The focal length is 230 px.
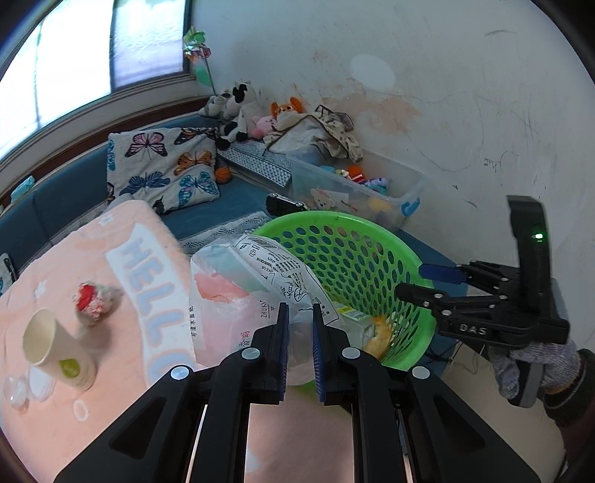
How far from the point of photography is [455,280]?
0.680 feet

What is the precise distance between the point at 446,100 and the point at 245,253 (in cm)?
80.8

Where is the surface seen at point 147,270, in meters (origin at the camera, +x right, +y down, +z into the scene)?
(-0.213, 0.025, 0.276)

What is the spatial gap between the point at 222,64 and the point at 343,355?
1692 millimetres

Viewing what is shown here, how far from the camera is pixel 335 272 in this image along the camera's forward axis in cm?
42.9

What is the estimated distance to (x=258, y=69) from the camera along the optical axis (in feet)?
3.10

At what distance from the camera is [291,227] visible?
35.5 cm

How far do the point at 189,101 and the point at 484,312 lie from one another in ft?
5.63

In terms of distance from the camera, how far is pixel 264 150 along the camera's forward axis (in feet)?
3.12

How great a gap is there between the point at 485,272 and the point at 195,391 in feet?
0.85

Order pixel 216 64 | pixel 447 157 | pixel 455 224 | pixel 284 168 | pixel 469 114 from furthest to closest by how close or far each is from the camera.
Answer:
pixel 216 64
pixel 284 168
pixel 455 224
pixel 447 157
pixel 469 114

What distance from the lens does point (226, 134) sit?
3.544 feet

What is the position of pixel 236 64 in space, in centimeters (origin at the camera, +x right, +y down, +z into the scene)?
(-36.5, -114.9, 100.3)

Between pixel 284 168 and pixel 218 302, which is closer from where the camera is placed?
pixel 218 302

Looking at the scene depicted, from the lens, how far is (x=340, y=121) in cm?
78.8

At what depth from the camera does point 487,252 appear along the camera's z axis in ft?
2.08

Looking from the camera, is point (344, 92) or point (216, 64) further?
point (216, 64)

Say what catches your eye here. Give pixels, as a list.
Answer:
- paper cup [55, 349]
- green mesh basket [375, 237]
- clear plastic bag [241, 294]
- pink table [74, 427]
- crumpled red-white wrapper [92, 300]
